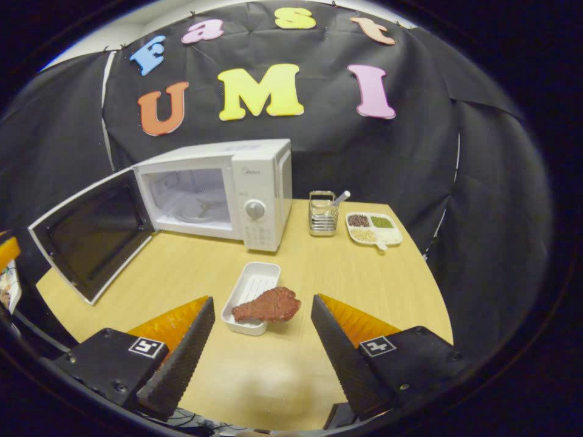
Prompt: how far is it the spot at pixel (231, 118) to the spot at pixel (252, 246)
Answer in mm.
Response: Measured in 3D, the distance from the spot at pixel (231, 118) to the spot at pixel (252, 246) is 641 mm.

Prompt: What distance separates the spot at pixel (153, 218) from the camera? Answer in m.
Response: From the viewpoint of this photo, the spot at pixel (153, 218) is 0.461 m away.

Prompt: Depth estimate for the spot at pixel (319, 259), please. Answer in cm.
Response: From the viewpoint of this photo, the spot at pixel (319, 259) is 44.8 cm away.

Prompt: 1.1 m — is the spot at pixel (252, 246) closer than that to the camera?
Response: yes

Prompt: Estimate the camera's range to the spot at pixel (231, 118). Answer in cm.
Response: The spot at pixel (231, 118) appears at a camera distance of 70.3 cm.

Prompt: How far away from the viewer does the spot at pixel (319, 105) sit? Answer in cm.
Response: Relative to the camera, the spot at pixel (319, 105) sits at a depth of 65.2 cm.

